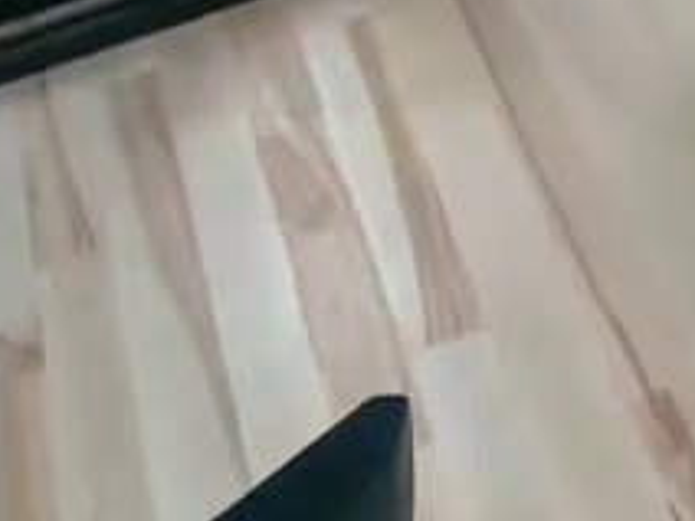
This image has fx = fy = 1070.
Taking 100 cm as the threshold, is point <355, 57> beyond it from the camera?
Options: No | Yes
No
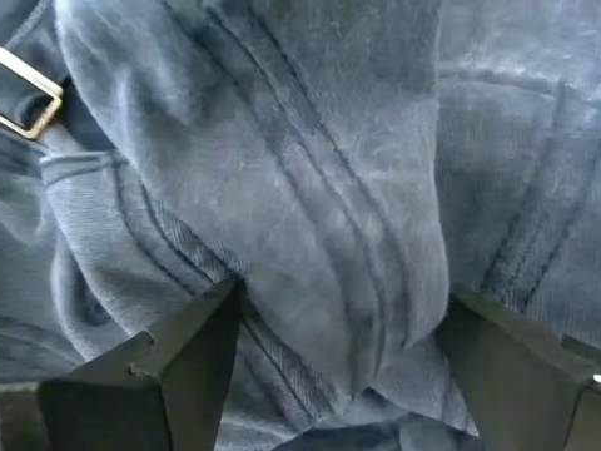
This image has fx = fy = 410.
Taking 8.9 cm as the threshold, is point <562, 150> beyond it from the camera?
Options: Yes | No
Yes
